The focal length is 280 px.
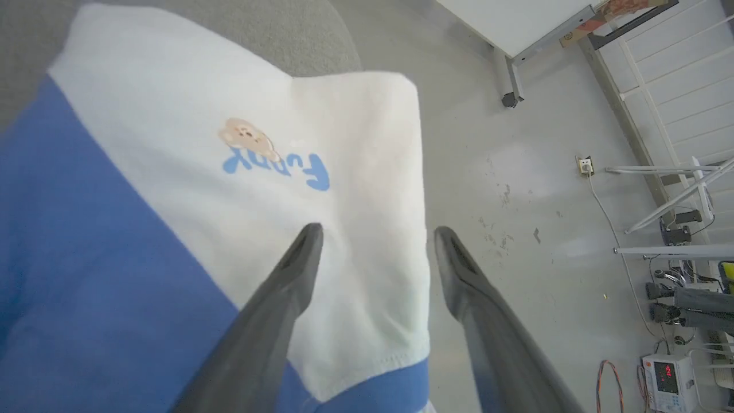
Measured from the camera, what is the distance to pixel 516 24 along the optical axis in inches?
36.62

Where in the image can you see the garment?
[171,190]

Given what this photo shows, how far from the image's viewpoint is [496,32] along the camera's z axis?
0.965m

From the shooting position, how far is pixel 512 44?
0.994m

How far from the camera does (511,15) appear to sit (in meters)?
0.904
